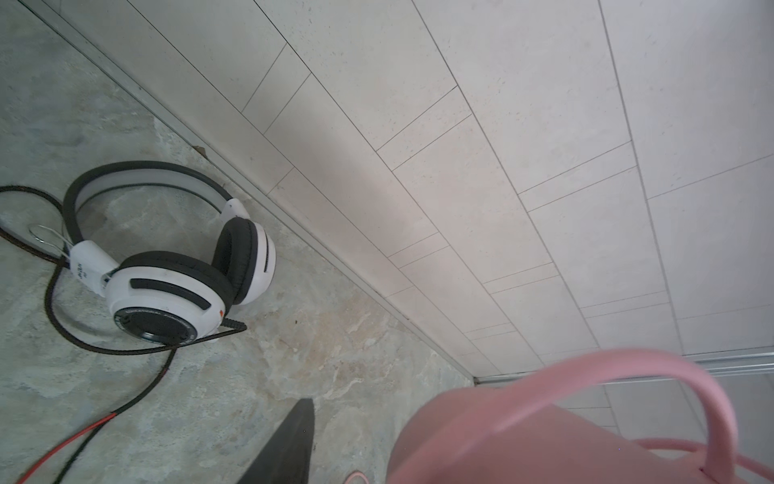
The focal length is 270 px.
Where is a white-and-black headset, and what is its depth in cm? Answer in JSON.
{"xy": [170, 295], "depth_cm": 24.0}
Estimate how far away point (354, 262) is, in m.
0.58
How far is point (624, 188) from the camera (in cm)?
36.6
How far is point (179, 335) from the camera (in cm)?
26.2
